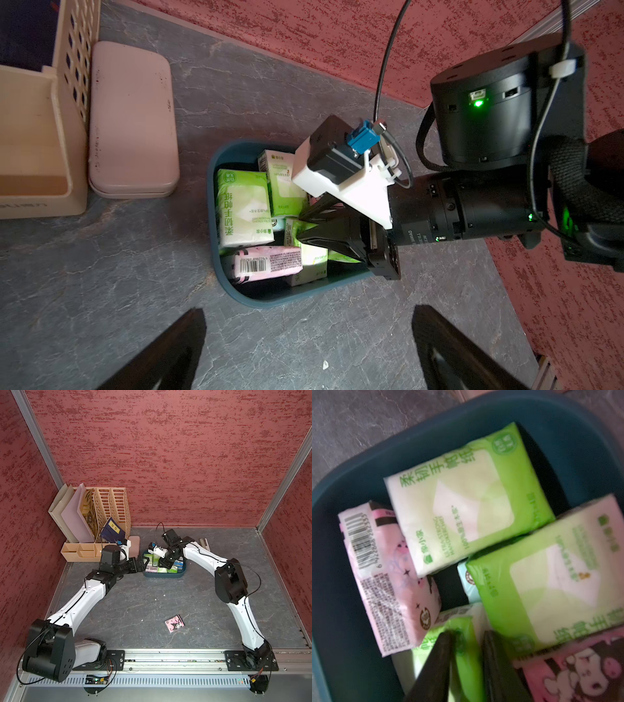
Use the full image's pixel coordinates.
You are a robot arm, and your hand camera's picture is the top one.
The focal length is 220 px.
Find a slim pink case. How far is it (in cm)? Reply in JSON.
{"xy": [132, 117], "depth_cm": 22.1}
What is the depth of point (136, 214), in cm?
21.9
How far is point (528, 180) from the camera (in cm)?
14.1
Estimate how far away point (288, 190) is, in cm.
25.3
